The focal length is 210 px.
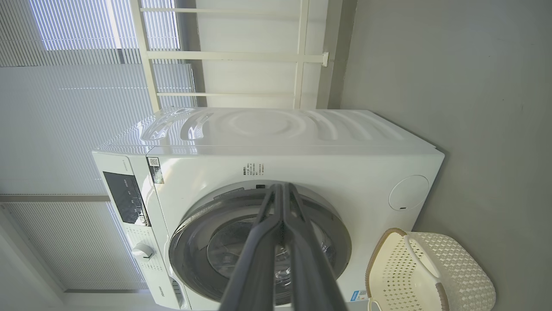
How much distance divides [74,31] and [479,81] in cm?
150.1

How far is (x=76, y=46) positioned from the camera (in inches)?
38.74

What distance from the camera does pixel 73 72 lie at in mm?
1020

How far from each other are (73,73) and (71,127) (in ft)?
0.96

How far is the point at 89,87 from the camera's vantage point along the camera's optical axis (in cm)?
105.5

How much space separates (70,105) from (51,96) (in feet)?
0.33

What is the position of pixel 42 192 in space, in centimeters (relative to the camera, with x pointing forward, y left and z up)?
(126.1, 145.6, -24.9)

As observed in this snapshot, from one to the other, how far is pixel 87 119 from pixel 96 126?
5.4 cm

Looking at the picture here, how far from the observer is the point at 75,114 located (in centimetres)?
109.7

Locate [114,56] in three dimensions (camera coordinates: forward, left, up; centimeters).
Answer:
(102.1, 79.0, 47.2)

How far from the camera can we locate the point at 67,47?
3.218ft

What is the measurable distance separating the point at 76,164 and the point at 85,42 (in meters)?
0.69

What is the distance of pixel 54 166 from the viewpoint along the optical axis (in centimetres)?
120.8

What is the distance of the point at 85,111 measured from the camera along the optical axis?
3.595 ft

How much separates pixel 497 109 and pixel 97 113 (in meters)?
1.52

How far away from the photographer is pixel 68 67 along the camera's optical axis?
39.77 inches

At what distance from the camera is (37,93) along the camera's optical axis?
1.02m

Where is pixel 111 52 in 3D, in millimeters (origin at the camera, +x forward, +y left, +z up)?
(1010, 800, 492)
